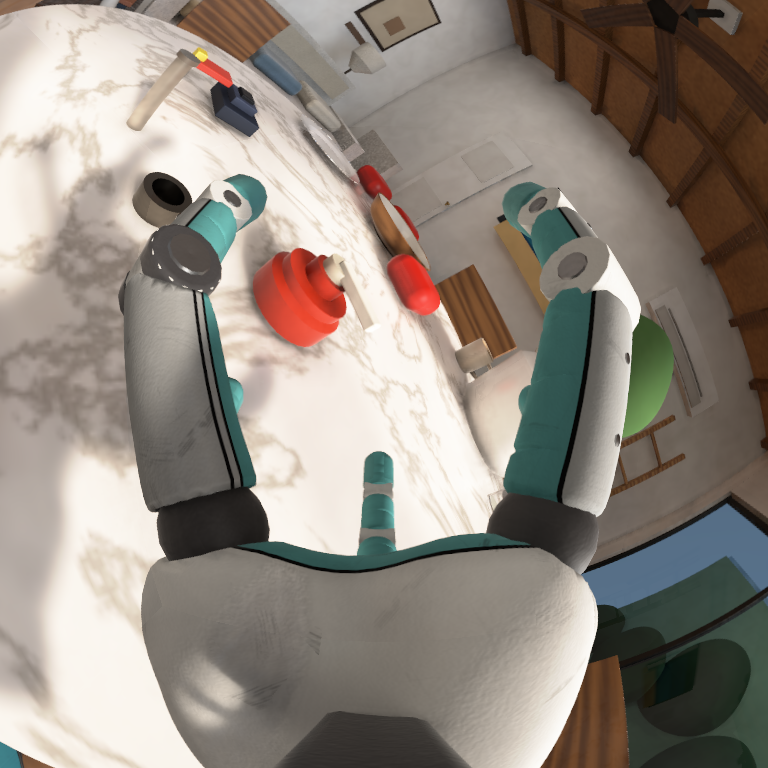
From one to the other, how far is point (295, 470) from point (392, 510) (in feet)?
0.284

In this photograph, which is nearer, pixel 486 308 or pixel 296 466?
pixel 296 466

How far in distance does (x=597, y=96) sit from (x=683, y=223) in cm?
171.6

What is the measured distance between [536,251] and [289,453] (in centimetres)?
20.2

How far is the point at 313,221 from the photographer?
45.4 centimetres

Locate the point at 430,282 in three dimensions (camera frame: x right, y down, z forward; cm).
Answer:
(10.1, -22.1, 68.7)

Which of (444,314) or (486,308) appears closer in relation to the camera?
(444,314)

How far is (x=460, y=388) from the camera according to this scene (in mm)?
815

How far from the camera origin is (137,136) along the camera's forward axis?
7.06 inches

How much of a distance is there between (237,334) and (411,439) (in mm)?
263

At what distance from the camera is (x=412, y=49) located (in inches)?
103.09

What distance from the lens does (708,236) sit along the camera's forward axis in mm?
1916

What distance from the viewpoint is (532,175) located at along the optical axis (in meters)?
2.867

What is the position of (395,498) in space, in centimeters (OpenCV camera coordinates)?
(1.2, 11.6, 32.0)

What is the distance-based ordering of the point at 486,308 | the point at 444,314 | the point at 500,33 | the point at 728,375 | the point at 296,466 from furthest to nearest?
1. the point at 500,33
2. the point at 728,375
3. the point at 486,308
4. the point at 444,314
5. the point at 296,466

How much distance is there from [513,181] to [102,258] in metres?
3.908

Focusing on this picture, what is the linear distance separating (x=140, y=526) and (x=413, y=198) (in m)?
4.017

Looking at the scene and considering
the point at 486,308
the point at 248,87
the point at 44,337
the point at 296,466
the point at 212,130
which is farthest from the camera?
the point at 486,308

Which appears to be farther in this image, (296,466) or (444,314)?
(444,314)

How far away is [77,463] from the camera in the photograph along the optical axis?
0.316ft

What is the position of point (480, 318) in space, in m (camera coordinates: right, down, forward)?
(0.483, -0.328, 1.572)

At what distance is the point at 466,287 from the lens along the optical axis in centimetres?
159.1

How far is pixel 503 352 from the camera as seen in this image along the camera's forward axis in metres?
1.534
